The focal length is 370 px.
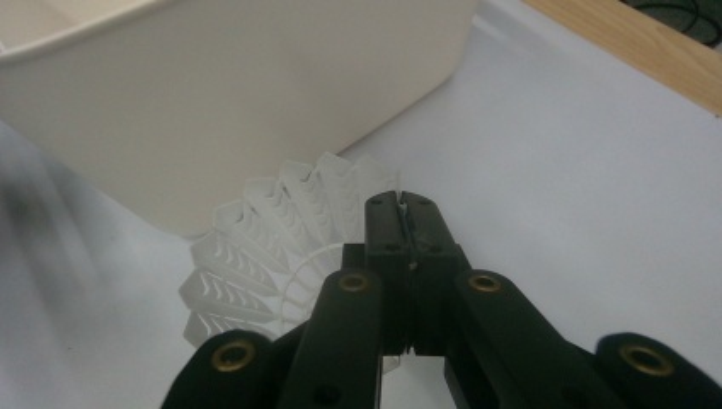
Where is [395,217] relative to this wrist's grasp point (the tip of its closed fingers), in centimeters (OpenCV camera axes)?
(0.1, -0.3, -1.4)

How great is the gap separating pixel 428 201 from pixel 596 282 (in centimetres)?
16.1

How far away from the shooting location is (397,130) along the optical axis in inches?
10.47

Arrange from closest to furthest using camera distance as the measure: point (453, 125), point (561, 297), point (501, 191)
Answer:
point (561, 297) < point (501, 191) < point (453, 125)

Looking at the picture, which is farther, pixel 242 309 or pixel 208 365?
pixel 242 309

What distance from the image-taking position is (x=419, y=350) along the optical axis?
79mm

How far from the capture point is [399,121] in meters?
0.269

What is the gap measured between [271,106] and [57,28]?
18.3 cm

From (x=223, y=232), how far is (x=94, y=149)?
0.055 metres

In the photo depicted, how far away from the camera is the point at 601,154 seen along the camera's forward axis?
253 millimetres

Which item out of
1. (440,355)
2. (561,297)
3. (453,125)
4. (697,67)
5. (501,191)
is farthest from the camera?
(697,67)

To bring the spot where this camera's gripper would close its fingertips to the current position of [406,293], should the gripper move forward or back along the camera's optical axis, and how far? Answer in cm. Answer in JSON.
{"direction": "back", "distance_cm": 3.2}

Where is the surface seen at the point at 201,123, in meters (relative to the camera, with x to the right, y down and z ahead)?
(-0.065, -0.033, 0.152)

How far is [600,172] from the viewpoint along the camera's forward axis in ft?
0.809

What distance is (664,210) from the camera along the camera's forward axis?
0.765 ft

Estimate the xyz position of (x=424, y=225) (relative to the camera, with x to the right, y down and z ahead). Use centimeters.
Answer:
(1.6, 0.6, 9.2)

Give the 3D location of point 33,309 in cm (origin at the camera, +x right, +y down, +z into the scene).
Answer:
(-18.9, 6.1, 21.2)

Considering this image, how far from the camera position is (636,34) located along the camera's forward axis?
0.335 m

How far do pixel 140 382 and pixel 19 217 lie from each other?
0.143m

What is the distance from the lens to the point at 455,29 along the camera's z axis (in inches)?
8.86

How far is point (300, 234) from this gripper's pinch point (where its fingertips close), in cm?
6.4

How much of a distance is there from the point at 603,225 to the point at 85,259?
12.63 inches

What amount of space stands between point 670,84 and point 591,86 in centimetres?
8.7

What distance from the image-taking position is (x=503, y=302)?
0.216ft

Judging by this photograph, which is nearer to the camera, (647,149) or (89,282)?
(89,282)

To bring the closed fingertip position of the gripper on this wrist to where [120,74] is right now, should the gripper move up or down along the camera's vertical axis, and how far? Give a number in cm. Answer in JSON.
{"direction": "up", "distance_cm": 4.7}

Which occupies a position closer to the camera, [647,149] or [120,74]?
[120,74]
